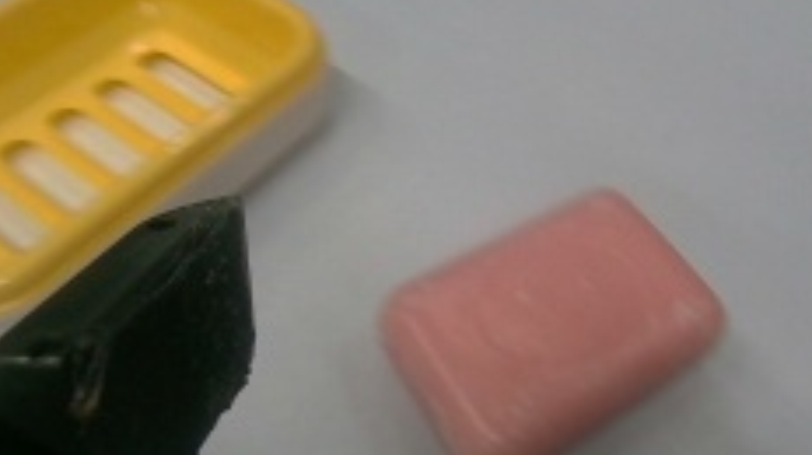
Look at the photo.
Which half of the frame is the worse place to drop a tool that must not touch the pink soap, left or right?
Right.
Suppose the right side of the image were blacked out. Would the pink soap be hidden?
Yes.
